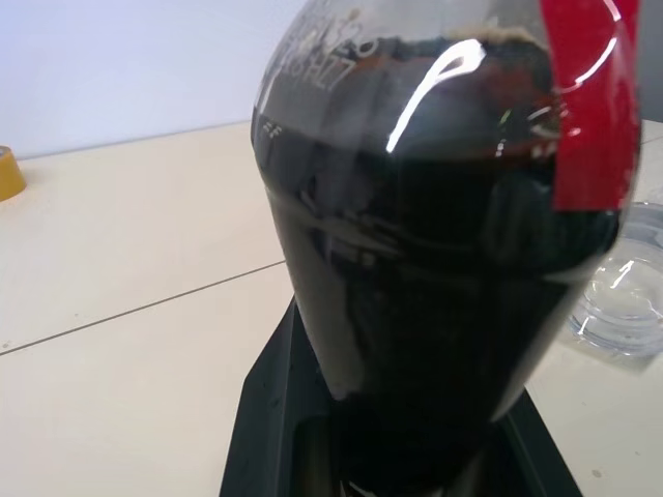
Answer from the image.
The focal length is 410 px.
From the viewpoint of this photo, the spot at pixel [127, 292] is 29 centimetres away.
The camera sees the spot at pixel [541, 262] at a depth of 6 centimetres.
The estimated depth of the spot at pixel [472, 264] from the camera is 5 centimetres.
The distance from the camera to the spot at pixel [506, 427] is 7 centimetres.
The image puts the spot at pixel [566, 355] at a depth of 23 centimetres.
